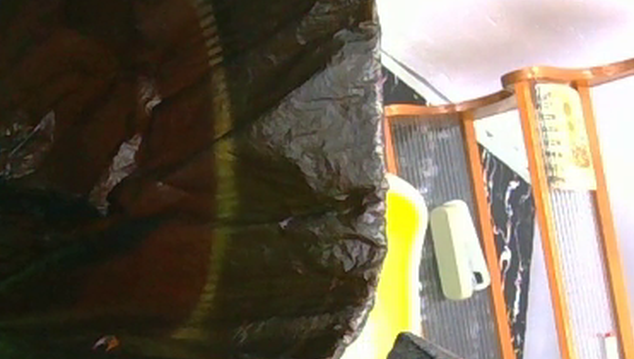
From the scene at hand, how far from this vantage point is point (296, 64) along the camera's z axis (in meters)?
0.357

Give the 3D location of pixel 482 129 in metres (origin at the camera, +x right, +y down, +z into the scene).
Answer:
(0.198, -0.059, 0.976)

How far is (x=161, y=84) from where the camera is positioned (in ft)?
1.378

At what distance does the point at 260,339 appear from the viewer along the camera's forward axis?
0.311 m

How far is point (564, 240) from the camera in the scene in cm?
77.7

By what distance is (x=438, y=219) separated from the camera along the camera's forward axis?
2.817ft

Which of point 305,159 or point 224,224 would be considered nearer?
point 305,159

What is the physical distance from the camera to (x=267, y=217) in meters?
0.352

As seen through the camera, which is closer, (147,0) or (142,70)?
(147,0)

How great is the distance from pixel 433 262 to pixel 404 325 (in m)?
0.279

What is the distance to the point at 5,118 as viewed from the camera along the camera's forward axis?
457mm

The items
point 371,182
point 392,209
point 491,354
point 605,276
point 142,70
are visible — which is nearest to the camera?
point 371,182

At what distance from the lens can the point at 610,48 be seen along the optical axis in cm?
86.6

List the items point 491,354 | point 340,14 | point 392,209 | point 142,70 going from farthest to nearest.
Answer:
point 491,354 > point 392,209 > point 142,70 > point 340,14

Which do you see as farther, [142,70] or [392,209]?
[392,209]

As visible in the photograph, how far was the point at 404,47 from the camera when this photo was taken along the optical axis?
89.0 cm

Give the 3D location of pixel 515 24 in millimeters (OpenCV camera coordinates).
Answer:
(201, -159, 843)

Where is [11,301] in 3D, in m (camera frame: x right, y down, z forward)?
(-0.189, 0.075, 0.430)

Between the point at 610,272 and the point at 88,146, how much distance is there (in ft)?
1.955

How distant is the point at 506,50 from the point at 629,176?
0.210 meters

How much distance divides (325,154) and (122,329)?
13.7cm

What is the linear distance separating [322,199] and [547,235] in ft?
1.554
